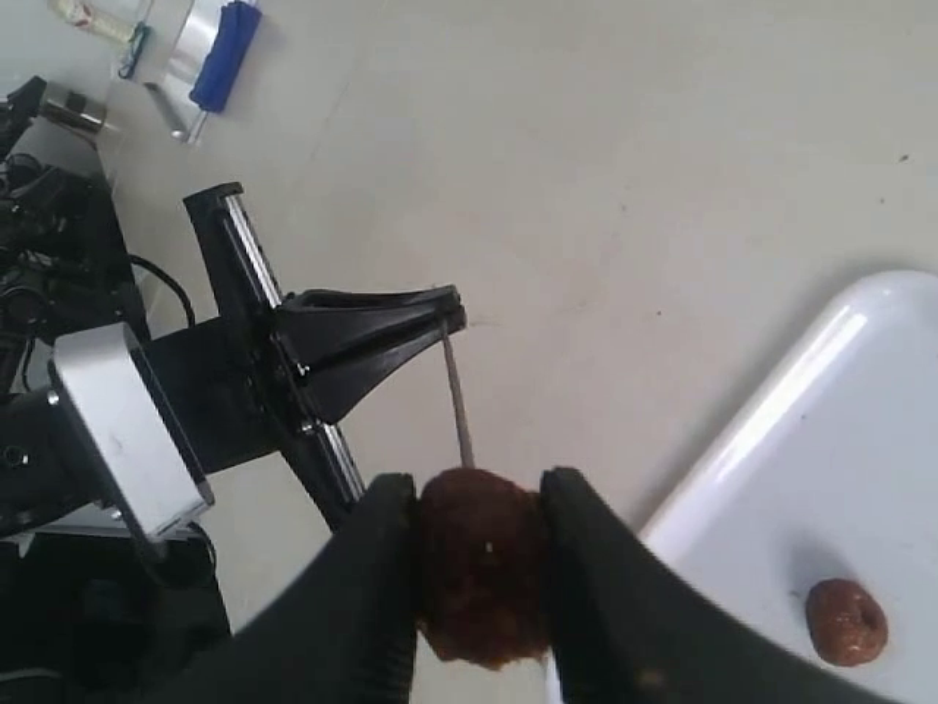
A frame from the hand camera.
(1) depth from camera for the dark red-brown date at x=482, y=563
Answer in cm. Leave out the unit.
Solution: 10.2
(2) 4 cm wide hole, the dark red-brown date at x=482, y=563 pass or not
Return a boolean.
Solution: true
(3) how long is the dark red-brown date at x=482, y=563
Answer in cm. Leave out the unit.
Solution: 2.8
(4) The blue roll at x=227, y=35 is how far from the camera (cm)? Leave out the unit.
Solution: 104.5
